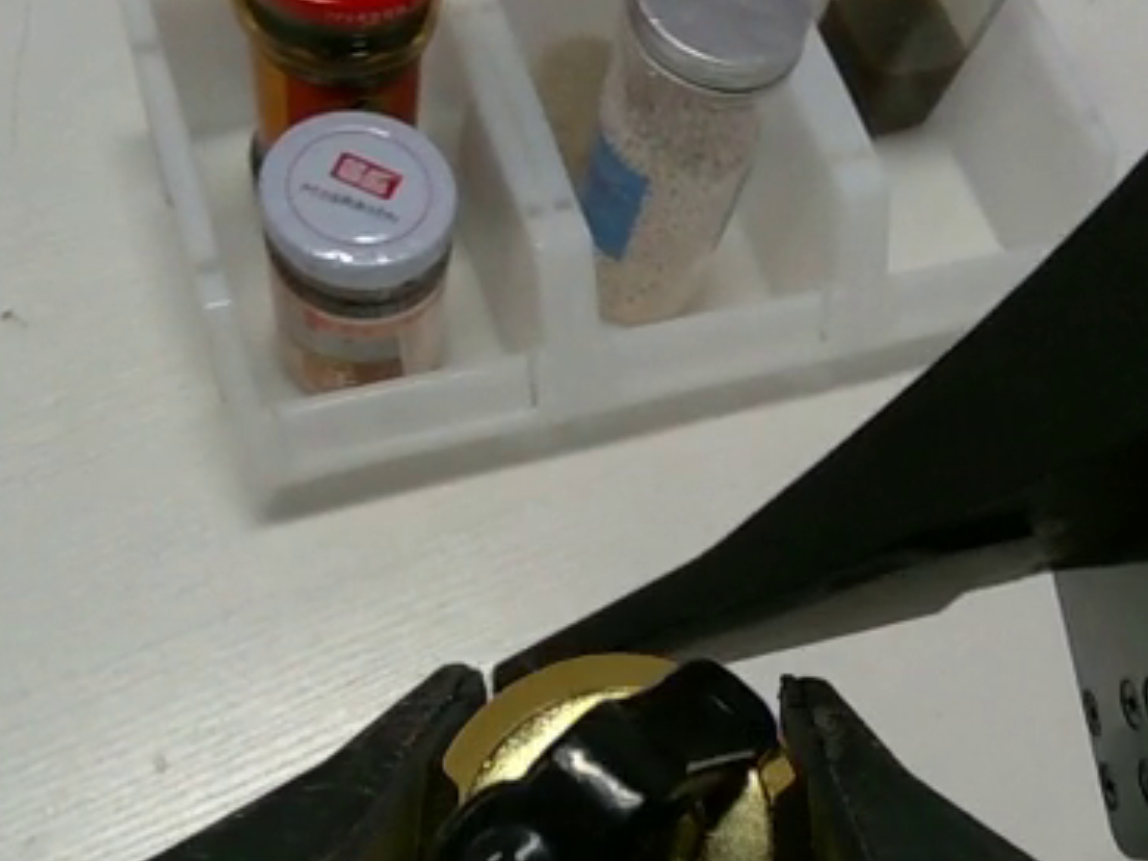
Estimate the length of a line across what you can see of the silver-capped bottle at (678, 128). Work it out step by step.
Actual size: about 5.7 cm
Edges: (599, 94), (754, 161)
Size in the image = sqrt((754 - 599)^2 + (161 - 94)^2) = 169 px
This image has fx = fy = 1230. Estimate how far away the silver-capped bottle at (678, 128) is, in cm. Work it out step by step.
Depth = focal length * actual size / size in the image = 1230 * 5.7 / 169 = 41.5 cm
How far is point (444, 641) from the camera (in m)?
0.443
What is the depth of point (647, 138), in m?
0.412
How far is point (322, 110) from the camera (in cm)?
40.8
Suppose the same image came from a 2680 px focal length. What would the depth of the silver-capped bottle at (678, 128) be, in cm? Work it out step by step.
Depth = focal length * actual size / size in the image = 2680 * 5.7 / 169 = 90.4 cm
